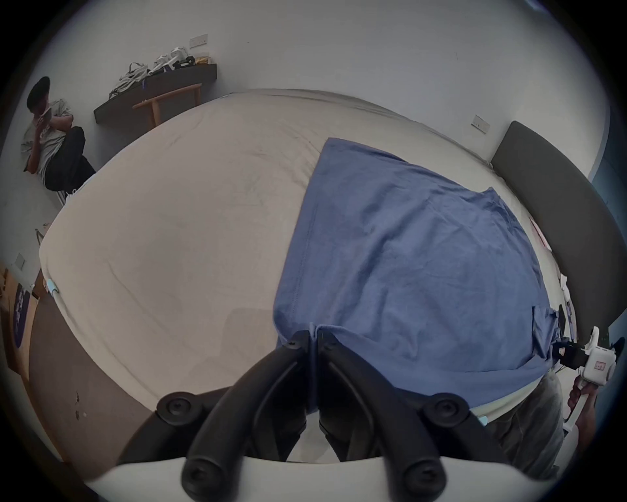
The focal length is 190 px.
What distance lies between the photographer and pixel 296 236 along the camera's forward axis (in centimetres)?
20.6

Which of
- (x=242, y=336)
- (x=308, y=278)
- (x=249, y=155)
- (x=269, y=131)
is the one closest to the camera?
(x=242, y=336)

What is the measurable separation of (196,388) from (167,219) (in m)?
0.206

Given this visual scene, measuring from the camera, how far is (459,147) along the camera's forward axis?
84.6 cm

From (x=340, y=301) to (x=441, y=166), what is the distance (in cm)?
57.6

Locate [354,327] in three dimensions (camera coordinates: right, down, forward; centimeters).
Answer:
(3.6, 6.7, 15.4)

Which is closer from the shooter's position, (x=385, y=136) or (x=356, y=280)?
(x=356, y=280)

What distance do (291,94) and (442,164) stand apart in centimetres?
86.5

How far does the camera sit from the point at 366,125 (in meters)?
0.549

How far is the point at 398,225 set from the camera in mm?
243

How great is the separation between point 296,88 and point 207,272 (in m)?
1.365

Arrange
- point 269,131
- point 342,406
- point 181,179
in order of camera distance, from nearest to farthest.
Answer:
1. point 342,406
2. point 181,179
3. point 269,131

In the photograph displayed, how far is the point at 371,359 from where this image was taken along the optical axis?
0.449ft

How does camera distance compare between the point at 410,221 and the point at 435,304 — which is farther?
the point at 410,221

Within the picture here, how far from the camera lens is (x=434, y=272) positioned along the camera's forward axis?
0.676 feet

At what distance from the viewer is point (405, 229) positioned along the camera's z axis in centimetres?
24.2

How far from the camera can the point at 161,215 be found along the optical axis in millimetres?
197

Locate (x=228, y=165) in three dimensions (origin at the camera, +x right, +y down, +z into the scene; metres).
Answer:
(-0.147, -0.147, 0.275)

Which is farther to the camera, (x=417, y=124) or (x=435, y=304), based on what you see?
(x=417, y=124)

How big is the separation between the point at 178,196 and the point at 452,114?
62.96 inches

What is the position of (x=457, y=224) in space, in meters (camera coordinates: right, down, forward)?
(0.272, -0.053, 0.283)

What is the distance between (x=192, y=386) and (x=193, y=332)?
4.8cm

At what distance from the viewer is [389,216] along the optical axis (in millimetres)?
253
